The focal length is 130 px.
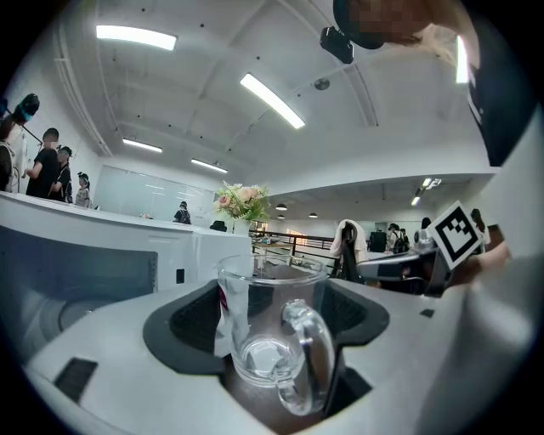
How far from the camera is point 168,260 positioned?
0.143 m

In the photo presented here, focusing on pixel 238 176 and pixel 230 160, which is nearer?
pixel 230 160

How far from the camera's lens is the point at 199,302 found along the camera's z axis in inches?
2.40

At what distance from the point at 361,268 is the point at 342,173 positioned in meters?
2.918

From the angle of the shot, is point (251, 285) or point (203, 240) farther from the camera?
point (203, 240)

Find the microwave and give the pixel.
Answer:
(103, 259)

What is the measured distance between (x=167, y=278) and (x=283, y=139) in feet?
13.703

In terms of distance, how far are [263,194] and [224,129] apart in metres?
4.073

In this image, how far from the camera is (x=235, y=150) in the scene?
4.298m

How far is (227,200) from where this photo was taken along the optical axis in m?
0.362

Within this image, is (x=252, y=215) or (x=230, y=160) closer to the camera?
(x=252, y=215)

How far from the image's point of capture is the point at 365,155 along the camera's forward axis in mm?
2135

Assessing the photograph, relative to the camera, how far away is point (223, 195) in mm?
367

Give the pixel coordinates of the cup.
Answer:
[270, 334]

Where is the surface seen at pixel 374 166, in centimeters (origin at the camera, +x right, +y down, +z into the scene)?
(200.3, -100.4, 200.9)

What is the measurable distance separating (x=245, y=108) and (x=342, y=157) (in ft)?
8.464

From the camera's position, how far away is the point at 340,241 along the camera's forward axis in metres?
0.925

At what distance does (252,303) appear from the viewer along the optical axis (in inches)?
2.60

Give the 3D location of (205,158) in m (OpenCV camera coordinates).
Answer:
(-2.589, -2.311, 4.428)
